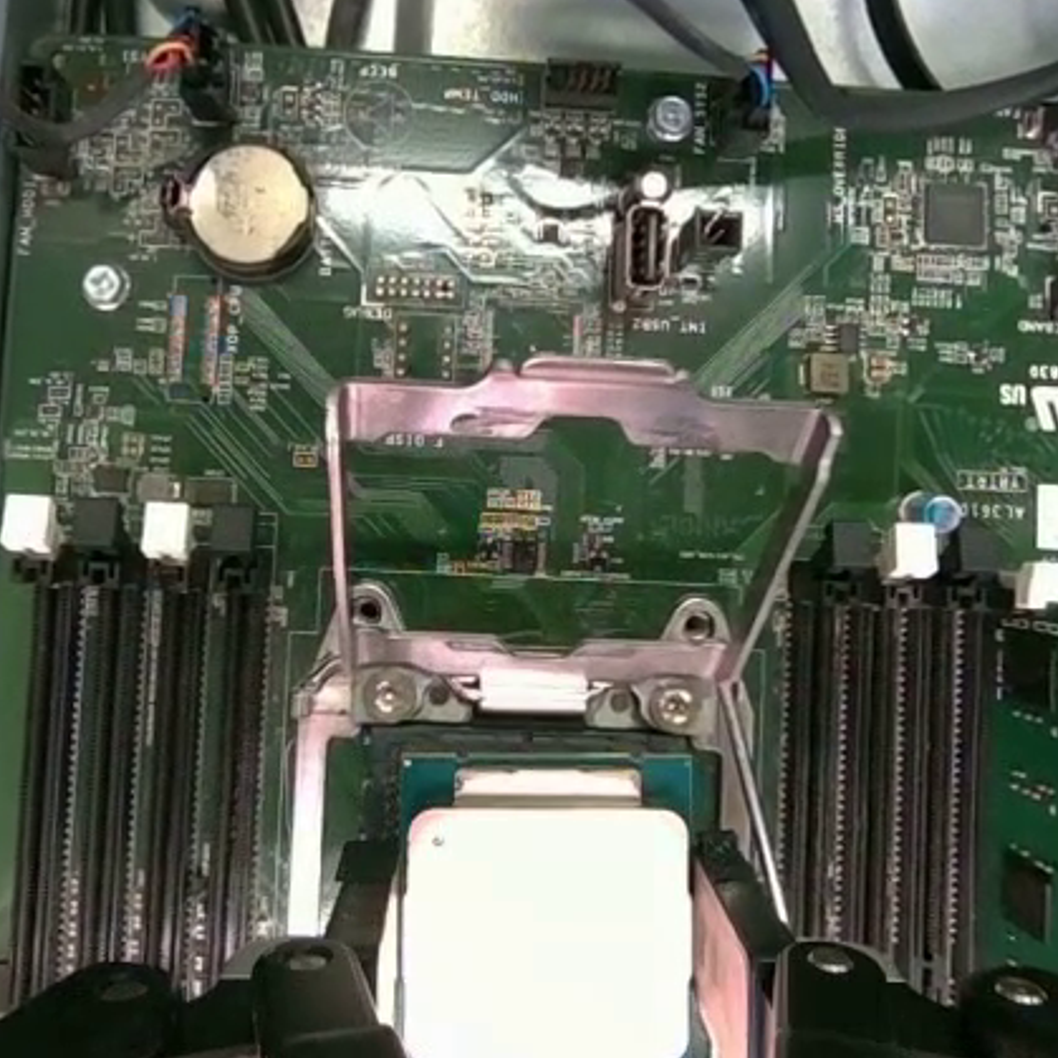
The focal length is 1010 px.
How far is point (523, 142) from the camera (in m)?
0.173
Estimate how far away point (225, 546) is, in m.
0.149
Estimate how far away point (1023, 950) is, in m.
0.153
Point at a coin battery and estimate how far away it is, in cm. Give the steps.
Location: (246, 200)
Endpoints: (212, 148), (276, 277)
Size in pixels = √((276 - 212)² + (277 - 148)²) = 144 px
Real size ≈ 2.3 cm
Distance from the camera = focal length · real size / size in pixels = 1010 · 2.3 / 144 = 16.1 cm
